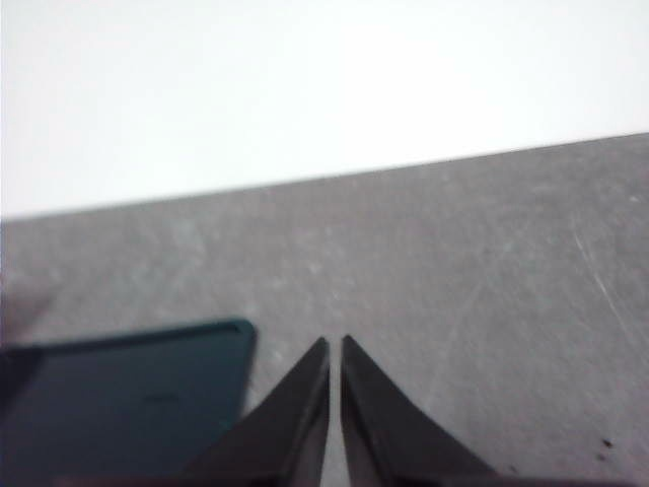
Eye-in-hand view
[request] Pick the farther one: the surface at 622,15 or the dark plate @ 133,390.
[reply] the surface at 622,15
[request] Can you tell me whether the surface at 320,311 or the surface at 503,335 is closer to the camera?
[reply] the surface at 503,335
[request] I'm trying to figure out if the surface at 464,410 or the surface at 586,161 is closer to the camera. Which?
[reply] the surface at 464,410
